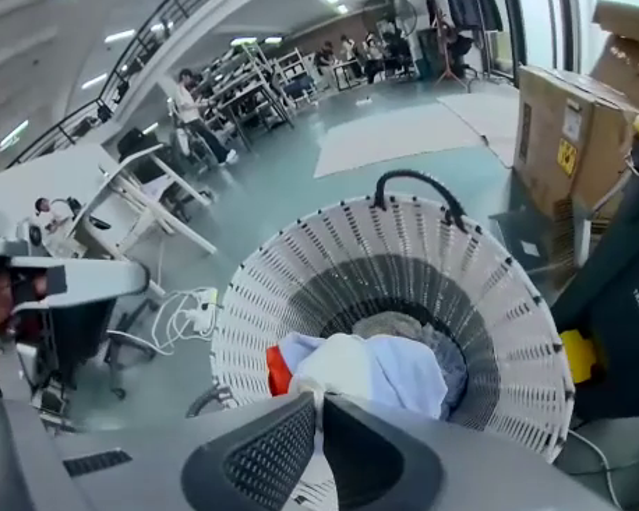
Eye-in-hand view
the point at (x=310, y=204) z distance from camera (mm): 1138
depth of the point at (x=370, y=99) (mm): 2287
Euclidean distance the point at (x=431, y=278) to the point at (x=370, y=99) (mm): 2770
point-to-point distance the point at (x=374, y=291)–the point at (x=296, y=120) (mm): 3240
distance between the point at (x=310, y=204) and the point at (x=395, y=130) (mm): 899
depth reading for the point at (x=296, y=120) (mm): 2915
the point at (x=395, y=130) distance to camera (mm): 1389
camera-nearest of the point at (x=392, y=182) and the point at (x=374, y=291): point at (x=374, y=291)
